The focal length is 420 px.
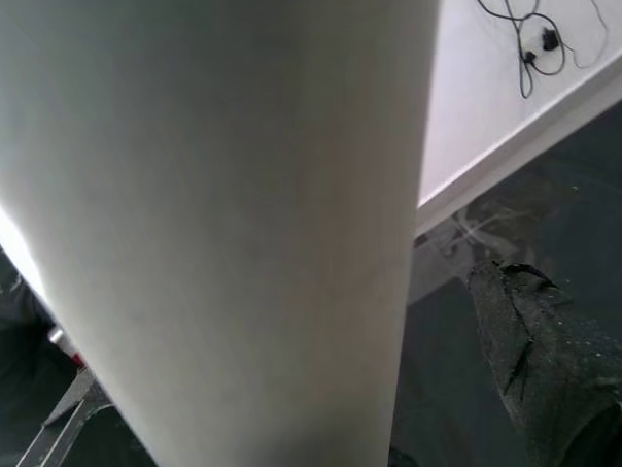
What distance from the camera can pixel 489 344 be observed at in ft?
0.278

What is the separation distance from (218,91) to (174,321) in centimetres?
2.8

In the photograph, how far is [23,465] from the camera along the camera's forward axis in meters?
0.062

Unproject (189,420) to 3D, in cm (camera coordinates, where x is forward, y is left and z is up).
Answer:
(6.1, 1.8, -2.7)

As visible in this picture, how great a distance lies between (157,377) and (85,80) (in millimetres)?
39

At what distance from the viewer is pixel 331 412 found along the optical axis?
0.198 ft

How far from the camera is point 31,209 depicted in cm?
4.5

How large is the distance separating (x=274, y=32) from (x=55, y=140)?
0.024 meters

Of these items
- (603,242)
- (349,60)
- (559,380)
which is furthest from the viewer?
(603,242)

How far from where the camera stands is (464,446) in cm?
24.7

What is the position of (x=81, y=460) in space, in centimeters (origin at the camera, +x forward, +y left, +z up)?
(6.2, 3.4, -3.4)

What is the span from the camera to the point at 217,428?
0.061 metres

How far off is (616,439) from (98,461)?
0.075 metres

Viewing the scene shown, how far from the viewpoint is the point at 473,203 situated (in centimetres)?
42.4

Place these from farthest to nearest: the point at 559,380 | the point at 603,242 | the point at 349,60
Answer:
the point at 603,242, the point at 559,380, the point at 349,60

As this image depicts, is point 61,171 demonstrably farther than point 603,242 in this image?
No

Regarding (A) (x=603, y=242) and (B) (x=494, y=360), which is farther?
(A) (x=603, y=242)

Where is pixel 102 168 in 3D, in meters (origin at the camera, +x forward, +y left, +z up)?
(0.042, 0.021, 0.007)

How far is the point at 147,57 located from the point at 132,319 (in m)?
0.031

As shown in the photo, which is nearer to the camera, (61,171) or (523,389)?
(61,171)

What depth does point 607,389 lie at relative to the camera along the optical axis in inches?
2.34

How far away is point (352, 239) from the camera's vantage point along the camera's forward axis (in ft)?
0.153
